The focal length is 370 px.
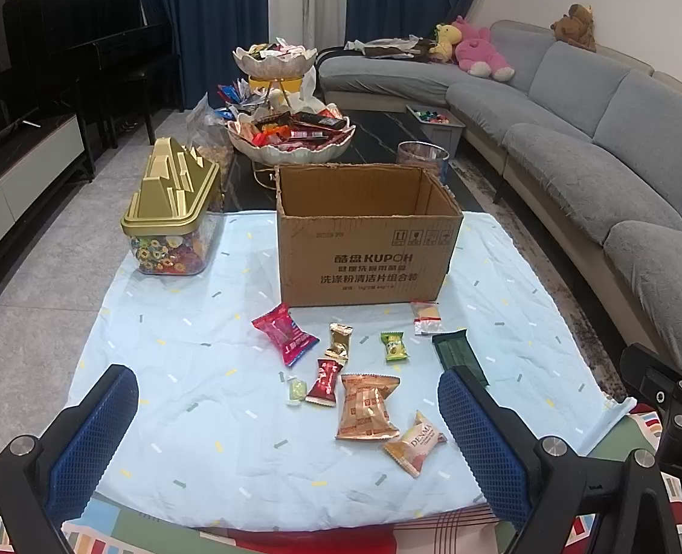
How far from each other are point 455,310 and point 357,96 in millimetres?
1808

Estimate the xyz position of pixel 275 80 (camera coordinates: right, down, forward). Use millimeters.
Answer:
(-134, -436, 732)

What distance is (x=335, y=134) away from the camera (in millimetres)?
743

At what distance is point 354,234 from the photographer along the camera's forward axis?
0.441 metres

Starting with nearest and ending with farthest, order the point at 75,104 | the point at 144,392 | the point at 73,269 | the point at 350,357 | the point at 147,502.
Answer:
1. the point at 147,502
2. the point at 144,392
3. the point at 350,357
4. the point at 73,269
5. the point at 75,104

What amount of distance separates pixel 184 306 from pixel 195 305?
0.053ft

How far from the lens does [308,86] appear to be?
0.963 m

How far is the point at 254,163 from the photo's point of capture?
0.766m

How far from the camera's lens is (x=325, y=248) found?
0.449 m

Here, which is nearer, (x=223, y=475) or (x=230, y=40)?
(x=223, y=475)

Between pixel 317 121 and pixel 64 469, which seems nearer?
pixel 64 469

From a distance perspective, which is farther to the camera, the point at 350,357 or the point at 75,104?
the point at 75,104

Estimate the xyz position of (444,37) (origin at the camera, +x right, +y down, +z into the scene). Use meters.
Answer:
(0.830, -1.737, 2.266)

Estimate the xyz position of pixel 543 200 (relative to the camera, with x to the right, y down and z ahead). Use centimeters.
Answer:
(78.1, -27.5, 124.3)

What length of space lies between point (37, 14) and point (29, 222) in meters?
1.050

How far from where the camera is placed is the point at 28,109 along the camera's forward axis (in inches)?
47.89

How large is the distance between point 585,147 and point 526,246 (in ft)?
1.675

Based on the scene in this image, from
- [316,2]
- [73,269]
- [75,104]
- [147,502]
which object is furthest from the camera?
[316,2]

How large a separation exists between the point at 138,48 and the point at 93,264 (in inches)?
58.42

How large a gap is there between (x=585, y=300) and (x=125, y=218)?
4.579 ft

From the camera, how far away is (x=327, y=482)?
33.7 cm

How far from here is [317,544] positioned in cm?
31.5

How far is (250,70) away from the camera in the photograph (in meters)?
0.701
